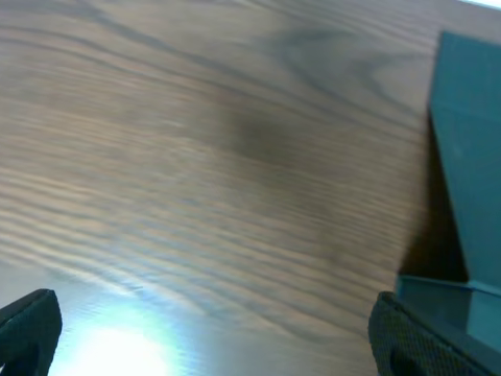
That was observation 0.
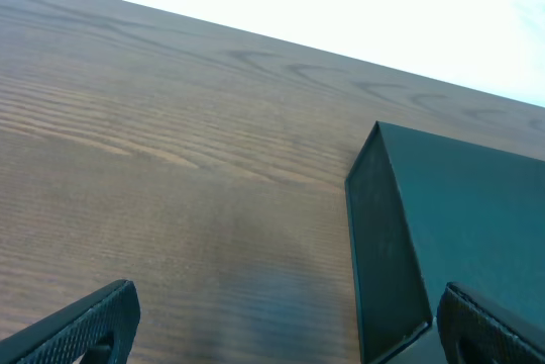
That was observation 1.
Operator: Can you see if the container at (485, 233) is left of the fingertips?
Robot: no
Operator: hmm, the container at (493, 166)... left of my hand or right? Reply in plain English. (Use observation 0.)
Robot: With the gripper as reference, the container at (493, 166) sits to the right.
